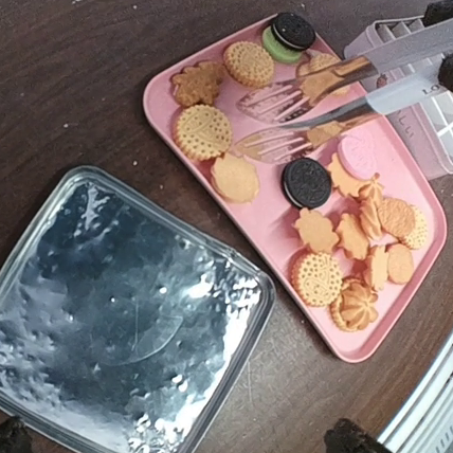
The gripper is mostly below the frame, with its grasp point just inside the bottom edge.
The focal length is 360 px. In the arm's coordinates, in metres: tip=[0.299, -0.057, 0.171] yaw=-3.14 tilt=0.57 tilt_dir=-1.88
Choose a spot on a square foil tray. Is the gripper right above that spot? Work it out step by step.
Square foil tray: at (120, 323)
Spot straight below the gripper: (136, 357)
Gap right in the picture ≈ -0.012 m
Gap up in the picture ≈ 0.025 m
Picture right, in the arm's axes = (cos(yaw), sin(yaw)) = (cos(-3.14), sin(-3.14)) = (-1.000, -0.002)
Picture up, in the arm's axes = (-sin(yaw), cos(yaw)) = (0.002, -1.000)
Move = gap right * picture right + gap up * picture up = -0.012 * (-1.000, -0.002) + 0.025 * (0.002, -1.000) = (0.012, -0.025) m
Goal = tip + move = (0.299, -0.057) + (0.012, -0.025) = (0.311, -0.082) m
Distance to move = sqrt(0.012^2 + (-0.025)^2) = 0.028 m
Lined up (within 0.02 m)? 0.028 >= 0.02, so no
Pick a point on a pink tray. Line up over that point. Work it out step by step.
Pink tray: at (266, 219)
Spot straight below the gripper: (136, 357)
Gap right in the picture ≈ 0.102 m
Gap up in the picture ≈ 0.106 m
Picture right, in the arm's axes = (cos(yaw), sin(yaw)) = (cos(-3.14), sin(-3.14)) = (-1.000, -0.002)
Picture up, in the arm's axes = (-sin(yaw), cos(yaw)) = (0.002, -1.000)
Move = gap right * picture right + gap up * picture up = 0.102 * (-1.000, -0.002) + 0.106 * (0.002, -1.000) = (-0.102, -0.106) m
Goal = tip + move = (0.299, -0.057) + (-0.102, -0.106) = (0.197, -0.163) m
Distance to move = sqrt((-0.102)^2 + (-0.106)^2) = 0.147 m
Lined up before the move (within 0.02 m)? 0.147 >= 0.02, so no
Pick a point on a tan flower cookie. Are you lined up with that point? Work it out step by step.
Tan flower cookie: at (312, 227)
Spot straight below the gripper: (136, 357)
Gap right in the picture ≈ 0.139 m
Gap up in the picture ≈ 0.100 m
Picture right, in the arm's axes = (cos(yaw), sin(yaw)) = (cos(-3.14), sin(-3.14)) = (-1.000, -0.002)
Picture up, in the arm's axes = (-sin(yaw), cos(yaw)) = (0.002, -1.000)
Move = gap right * picture right + gap up * picture up = 0.139 * (-1.000, -0.002) + 0.100 * (0.002, -1.000) = (-0.139, -0.100) m
Goal = tip + move = (0.299, -0.057) + (-0.139, -0.100) = (0.160, -0.157) m
Distance to move = sqrt((-0.139)^2 + (-0.100)^2) = 0.171 m
Lined up (within 0.02 m)? 0.171 >= 0.02, so no
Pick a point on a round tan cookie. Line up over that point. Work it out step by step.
Round tan cookie: at (249, 64)
Spot straight below the gripper: (136, 357)
Gap right in the picture ≈ 0.091 m
Gap up in the picture ≈ 0.248 m
Picture right, in the arm's axes = (cos(yaw), sin(yaw)) = (cos(-3.14), sin(-3.14)) = (-1.000, -0.002)
Picture up, in the arm's axes = (-sin(yaw), cos(yaw)) = (0.002, -1.000)
Move = gap right * picture right + gap up * picture up = 0.091 * (-1.000, -0.002) + 0.248 * (0.002, -1.000) = (-0.091, -0.248) m
Goal = tip + move = (0.299, -0.057) + (-0.091, -0.248) = (0.208, -0.305) m
Distance to move = sqrt((-0.091)^2 + (-0.248)^2) = 0.264 m
Lined up before the move (within 0.02 m)? 0.264 >= 0.02, so no
